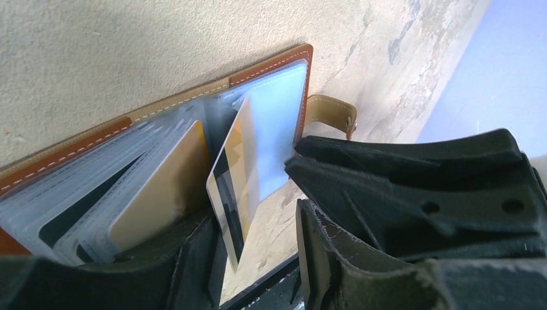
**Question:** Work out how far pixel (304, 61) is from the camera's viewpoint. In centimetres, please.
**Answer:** 15.9 centimetres

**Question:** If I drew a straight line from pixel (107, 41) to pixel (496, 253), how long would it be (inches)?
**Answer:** 7.0 inches

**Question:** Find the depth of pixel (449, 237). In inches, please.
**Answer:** 5.5 inches

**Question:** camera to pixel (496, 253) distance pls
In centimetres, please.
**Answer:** 12.6 centimetres

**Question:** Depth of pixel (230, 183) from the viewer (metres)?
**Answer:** 0.131 metres

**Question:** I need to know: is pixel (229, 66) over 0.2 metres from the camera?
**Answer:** no

